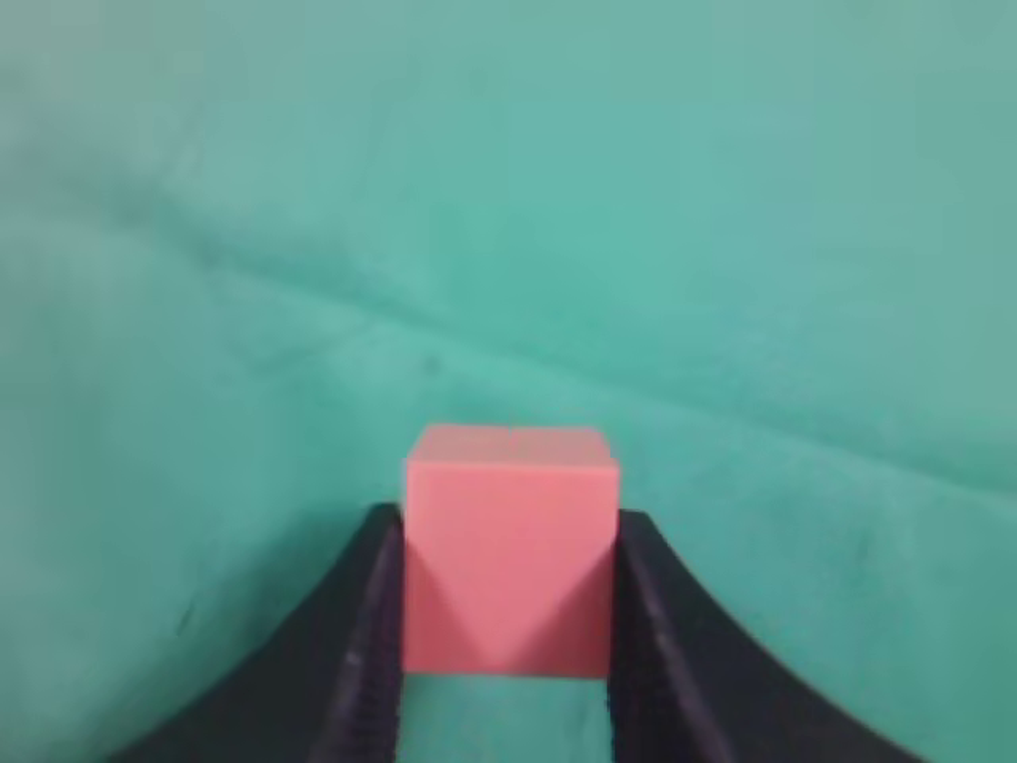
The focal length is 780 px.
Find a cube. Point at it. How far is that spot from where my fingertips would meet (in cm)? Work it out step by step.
Where the fingertips would meet: pixel (504, 516), depth ≈ 12.1 cm
Cube: pixel (510, 509), depth ≈ 10.7 cm
Ahead = object depth − fingertip depth = 10.7 − 12.1 = -1.4 cm
Right of the fingertips ≈ 0.1 cm
Down from the fingertips ≈ -0.4 cm
Straight-line distance = √(ahead² + right² + down²) = √((-1.4)² + 0.1² + (-0.4)²) = 1.5 cm
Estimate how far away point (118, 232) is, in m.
0.19
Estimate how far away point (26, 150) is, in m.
0.19
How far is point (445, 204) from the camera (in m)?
0.20
